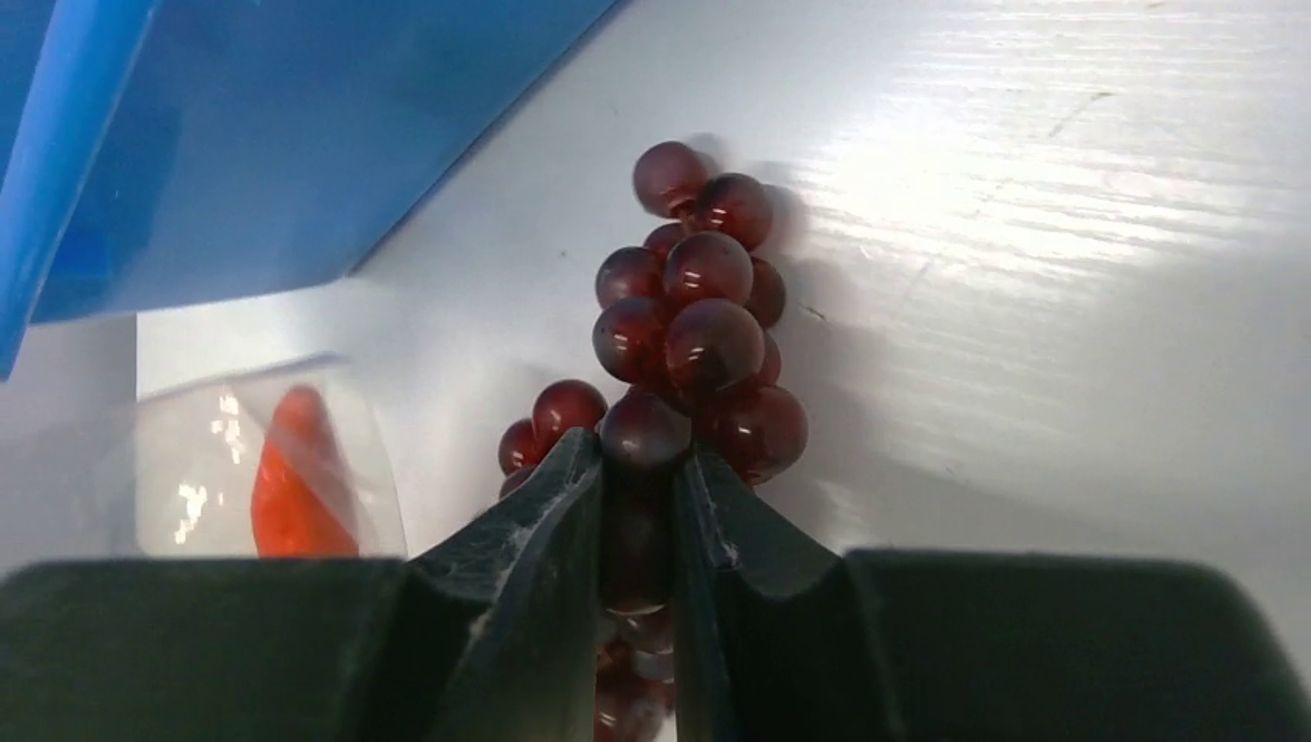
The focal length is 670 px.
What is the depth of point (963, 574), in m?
0.034
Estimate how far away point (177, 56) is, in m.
0.130
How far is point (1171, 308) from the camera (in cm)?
12.8
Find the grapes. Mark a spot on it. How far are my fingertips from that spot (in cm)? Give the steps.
Where the fingertips would meet: at (639, 450), depth ≈ 14.9 cm
Grapes: at (696, 333), depth ≈ 13.9 cm
Ahead = object depth - fingertip depth = 13.9 - 14.9 = -1.0 cm
Right of the fingertips ≈ 1.2 cm
Down from the fingertips ≈ -2.6 cm
Total distance = √(ahead² + right² + down²) = √((-1.0)² + 1.2² + (-2.6)²) = 3.0 cm
